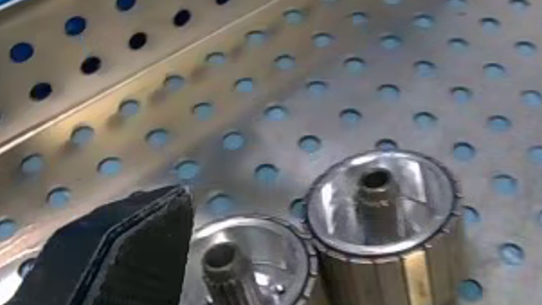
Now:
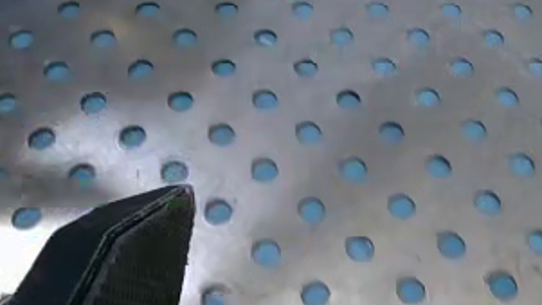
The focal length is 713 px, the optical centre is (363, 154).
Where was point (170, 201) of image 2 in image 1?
on the gripper
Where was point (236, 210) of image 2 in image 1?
out of view
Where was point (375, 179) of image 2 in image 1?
out of view
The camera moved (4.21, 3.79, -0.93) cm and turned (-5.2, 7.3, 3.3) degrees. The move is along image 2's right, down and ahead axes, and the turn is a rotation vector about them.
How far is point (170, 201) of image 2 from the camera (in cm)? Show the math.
Match in image 1: it moves with the camera, so can't triangulate
Depth ≈ 9.5 cm
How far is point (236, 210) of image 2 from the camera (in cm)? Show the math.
Match in image 1: out of view, so can't triangulate
Depth ≈ 16.7 cm
